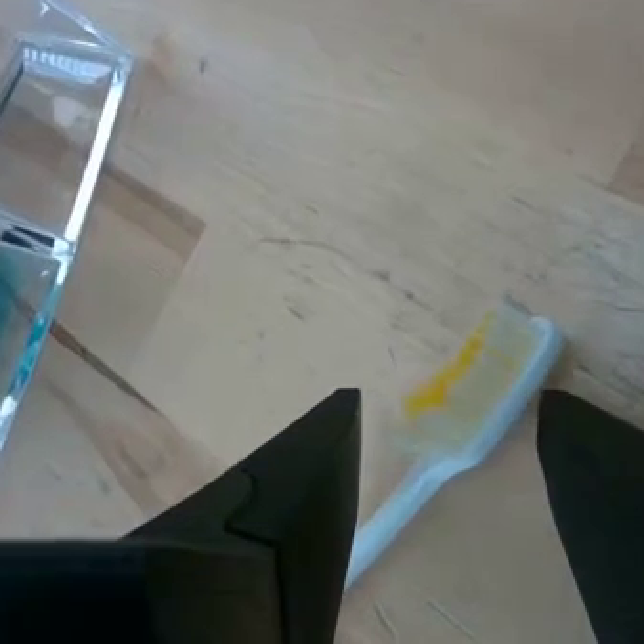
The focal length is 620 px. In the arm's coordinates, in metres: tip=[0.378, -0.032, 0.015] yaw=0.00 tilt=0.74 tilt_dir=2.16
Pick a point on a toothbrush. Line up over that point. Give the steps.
Toothbrush: at (459, 432)
Spot straight below the gripper: (468, 416)
Error right in the picture ≈ -0.002 m
Error up in the picture ≈ -0.003 m
Picture right, in the arm's axes = (cos(yaw), sin(yaw)) = (cos(0.00), sin(0.00)) = (1.000, 0.000)
Picture up, in the arm's axes = (-sin(yaw), cos(yaw)) = (0.000, 1.000)
Move = error right * picture right + error up * picture up = -0.002 * (1.000, 0.000) + (-0.003) * (0.000, 1.000) = (-0.002, -0.003) m
Goal = tip + move = (0.378, -0.032) + (-0.002, -0.003) = (0.376, -0.035) m
Length of the move = sqrt((-0.002)^2 + (-0.003)^2) = 0.004 m
Already lined up (within 0.02 m)? 0.004 < 0.02, so yes
